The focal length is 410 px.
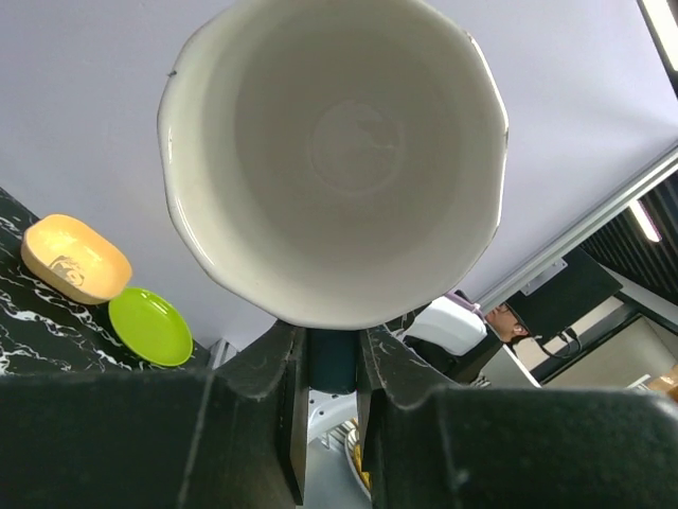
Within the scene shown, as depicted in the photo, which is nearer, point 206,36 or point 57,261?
point 206,36

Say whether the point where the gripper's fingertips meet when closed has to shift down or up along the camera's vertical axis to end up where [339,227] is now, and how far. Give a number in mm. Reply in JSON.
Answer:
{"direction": "up", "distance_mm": 29}

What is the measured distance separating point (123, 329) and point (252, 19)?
1.955ft

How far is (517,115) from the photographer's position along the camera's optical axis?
724 millimetres

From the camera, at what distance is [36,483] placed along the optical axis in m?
0.029

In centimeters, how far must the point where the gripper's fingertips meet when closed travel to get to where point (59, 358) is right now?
48.7

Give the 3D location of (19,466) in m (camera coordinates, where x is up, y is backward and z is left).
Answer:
(-0.015, -0.030, 0.023)

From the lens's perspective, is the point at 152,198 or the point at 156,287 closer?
the point at 152,198

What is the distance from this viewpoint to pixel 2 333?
45.4 centimetres

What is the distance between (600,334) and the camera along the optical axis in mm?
4148

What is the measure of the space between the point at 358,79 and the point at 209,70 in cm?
3.9

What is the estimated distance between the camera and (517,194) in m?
0.783

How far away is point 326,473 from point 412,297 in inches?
30.34

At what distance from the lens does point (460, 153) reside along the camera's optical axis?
0.111m

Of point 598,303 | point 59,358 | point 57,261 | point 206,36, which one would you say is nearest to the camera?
point 206,36

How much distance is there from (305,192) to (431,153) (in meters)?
0.038

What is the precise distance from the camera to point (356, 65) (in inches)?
4.30

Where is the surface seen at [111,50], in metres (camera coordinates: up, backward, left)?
(0.317, -0.623, 0.349)

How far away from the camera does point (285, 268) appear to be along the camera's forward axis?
0.388ft

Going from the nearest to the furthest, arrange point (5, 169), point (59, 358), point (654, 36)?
point (59, 358) < point (5, 169) < point (654, 36)

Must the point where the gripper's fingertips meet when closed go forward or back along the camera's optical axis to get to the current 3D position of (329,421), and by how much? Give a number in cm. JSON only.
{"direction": "forward", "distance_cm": 35.8}

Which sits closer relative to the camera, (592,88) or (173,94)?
(173,94)

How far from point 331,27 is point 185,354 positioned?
2.125 feet

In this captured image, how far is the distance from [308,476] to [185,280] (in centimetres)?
41.7

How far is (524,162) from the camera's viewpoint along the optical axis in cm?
76.0

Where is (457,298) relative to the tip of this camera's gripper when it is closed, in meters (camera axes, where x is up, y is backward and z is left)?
(-0.028, -0.334, -0.138)

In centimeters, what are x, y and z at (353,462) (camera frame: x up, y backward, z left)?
(-42.7, -85.9, -2.7)
